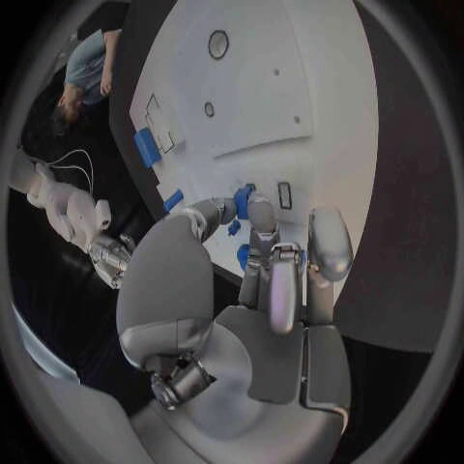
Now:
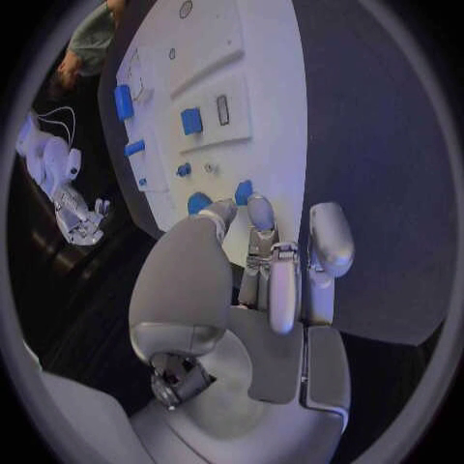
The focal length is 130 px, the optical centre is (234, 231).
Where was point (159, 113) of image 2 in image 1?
[199, 169]
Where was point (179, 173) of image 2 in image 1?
[232, 234]
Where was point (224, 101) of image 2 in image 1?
[287, 189]
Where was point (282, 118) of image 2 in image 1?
[342, 212]
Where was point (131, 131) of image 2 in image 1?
[162, 174]
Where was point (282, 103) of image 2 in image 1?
[344, 200]
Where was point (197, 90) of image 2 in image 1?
[250, 161]
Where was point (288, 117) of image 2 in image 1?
[347, 212]
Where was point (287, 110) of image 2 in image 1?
[348, 206]
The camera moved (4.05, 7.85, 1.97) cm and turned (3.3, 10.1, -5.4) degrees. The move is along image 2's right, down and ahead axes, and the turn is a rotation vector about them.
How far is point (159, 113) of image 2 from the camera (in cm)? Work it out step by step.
Match in image 1: (199, 169)
Lens distortion: too large to triangulate
Depth: about 14.9 cm
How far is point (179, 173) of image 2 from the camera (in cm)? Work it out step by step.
Match in image 1: (232, 234)
Lens distortion: too large to triangulate
Depth: about 16.7 cm
